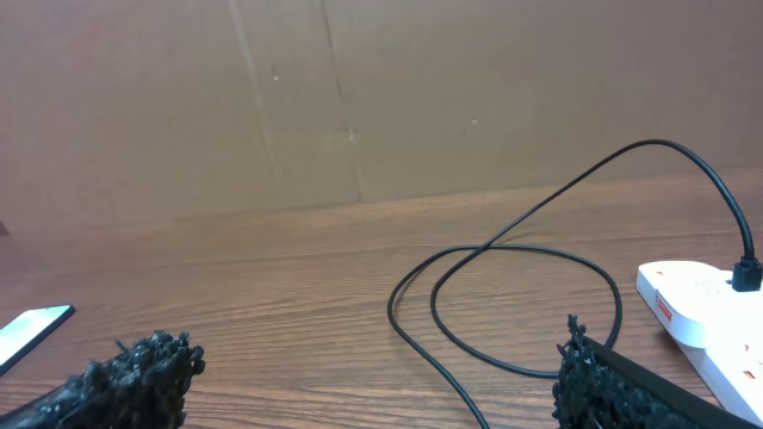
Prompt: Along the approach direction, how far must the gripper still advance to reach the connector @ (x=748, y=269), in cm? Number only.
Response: 14.6

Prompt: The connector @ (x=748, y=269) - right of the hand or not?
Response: yep

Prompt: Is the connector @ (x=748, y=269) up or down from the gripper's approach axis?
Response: down

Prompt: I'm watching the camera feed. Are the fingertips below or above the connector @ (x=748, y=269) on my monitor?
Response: below

